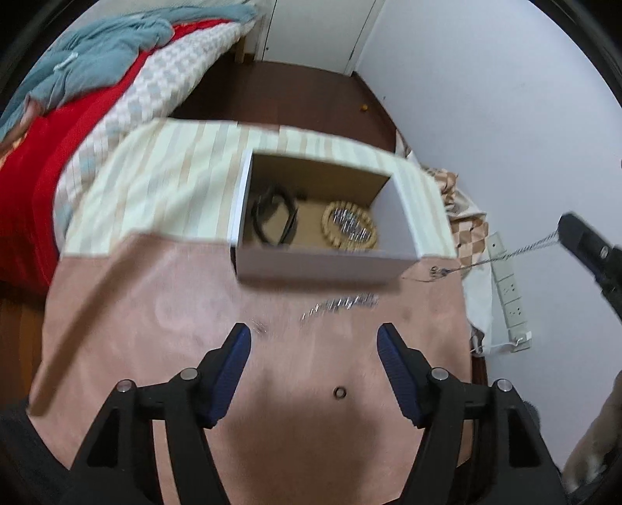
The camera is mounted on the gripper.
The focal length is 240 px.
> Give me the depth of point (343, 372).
22.3 cm
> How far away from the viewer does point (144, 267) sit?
20.4 cm
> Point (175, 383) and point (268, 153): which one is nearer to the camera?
Point (175, 383)
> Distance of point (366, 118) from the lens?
136.9 cm
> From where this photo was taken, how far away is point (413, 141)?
114.3 cm
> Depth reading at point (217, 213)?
26.0 cm
